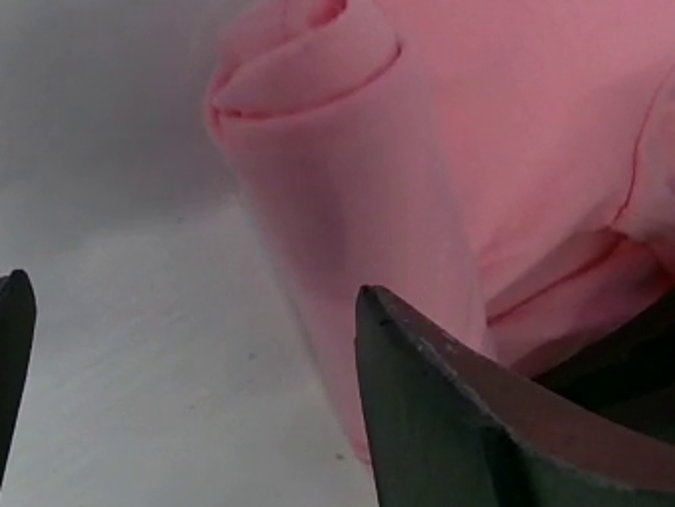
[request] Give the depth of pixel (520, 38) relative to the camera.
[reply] 0.218m
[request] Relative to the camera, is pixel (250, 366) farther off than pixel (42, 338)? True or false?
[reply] true
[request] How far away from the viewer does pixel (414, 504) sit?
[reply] 0.111m
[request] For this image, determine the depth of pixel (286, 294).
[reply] 0.221m
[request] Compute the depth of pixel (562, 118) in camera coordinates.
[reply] 0.233m
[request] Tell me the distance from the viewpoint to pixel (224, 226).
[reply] 0.205m
